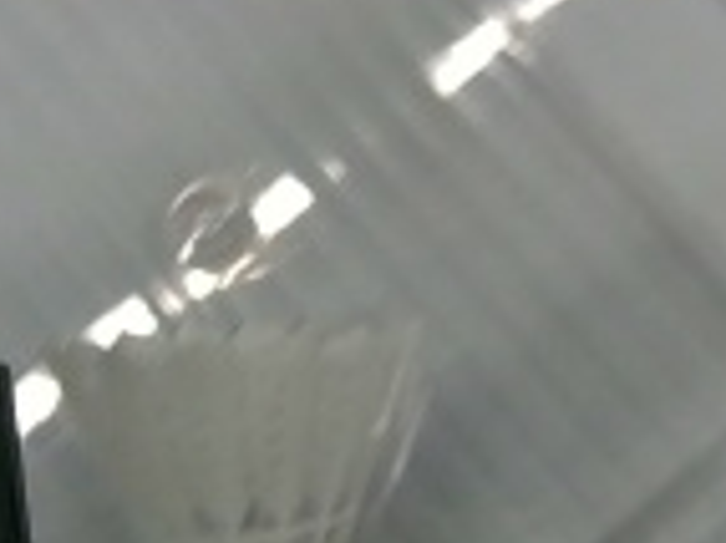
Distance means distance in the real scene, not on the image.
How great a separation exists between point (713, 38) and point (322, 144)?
0.282ft

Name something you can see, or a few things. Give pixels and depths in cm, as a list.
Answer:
- white shuttlecock (266,525): 19.1 cm

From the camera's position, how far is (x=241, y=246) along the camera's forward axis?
0.758ft

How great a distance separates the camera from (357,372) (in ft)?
0.664

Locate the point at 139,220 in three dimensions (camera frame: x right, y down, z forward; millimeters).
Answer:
(-45, -10, 235)

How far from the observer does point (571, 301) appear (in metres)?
0.222

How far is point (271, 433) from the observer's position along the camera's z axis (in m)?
0.196

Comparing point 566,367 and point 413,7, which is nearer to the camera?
point 566,367

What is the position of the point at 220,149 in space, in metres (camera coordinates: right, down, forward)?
(-0.029, -0.025, 0.237)

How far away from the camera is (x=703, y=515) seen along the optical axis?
0.685ft

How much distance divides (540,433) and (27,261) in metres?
0.111

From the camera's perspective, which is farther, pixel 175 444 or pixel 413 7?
pixel 413 7

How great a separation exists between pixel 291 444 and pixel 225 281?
47 millimetres

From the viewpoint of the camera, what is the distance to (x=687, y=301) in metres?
0.220

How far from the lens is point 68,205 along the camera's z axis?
0.237 meters

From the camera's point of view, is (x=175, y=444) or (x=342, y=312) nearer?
(x=175, y=444)

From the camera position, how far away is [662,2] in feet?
0.775

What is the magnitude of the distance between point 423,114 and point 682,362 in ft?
0.244
